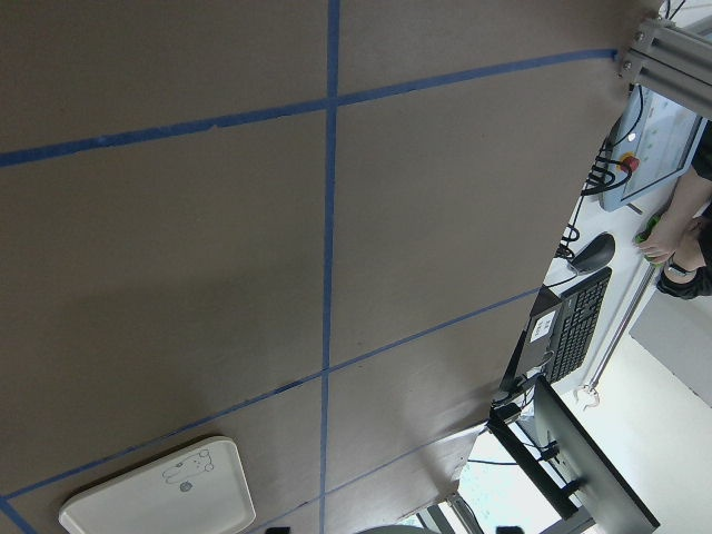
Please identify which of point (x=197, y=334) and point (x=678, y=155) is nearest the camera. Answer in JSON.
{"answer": "point (x=197, y=334)"}
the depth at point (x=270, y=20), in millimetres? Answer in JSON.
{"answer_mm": 376}
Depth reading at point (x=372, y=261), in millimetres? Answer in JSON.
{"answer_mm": 607}
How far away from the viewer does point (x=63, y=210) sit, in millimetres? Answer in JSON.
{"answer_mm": 394}
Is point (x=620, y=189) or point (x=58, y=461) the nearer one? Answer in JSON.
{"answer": "point (x=58, y=461)"}
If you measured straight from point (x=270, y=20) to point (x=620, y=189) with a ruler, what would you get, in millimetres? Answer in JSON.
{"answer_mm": 783}
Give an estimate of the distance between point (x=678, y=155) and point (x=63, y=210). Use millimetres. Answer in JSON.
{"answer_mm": 1013}
